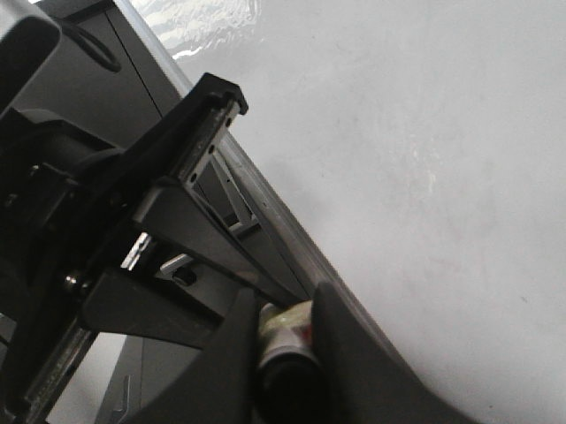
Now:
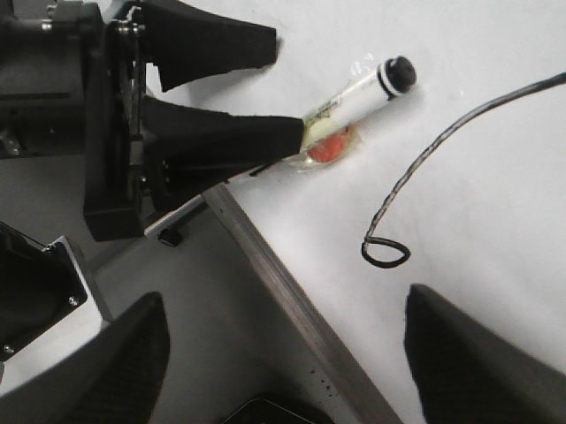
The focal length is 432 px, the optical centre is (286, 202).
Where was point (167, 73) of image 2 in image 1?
moved
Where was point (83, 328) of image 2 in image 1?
hidden
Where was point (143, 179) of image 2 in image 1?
moved
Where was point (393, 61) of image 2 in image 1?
moved
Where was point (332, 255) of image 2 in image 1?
[365, 238]
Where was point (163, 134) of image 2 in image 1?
moved
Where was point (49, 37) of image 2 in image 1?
moved
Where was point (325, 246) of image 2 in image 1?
[359, 230]
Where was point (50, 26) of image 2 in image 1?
moved
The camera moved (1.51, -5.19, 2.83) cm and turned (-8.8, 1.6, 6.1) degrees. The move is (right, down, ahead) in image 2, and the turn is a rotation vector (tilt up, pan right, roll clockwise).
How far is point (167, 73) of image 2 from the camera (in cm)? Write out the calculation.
Same point in image 1: it moved, so can't triangulate
Depth by eye: about 25.8 cm
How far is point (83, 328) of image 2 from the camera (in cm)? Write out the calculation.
Same point in image 1: hidden, so can't triangulate
Depth by eye: about 39.5 cm
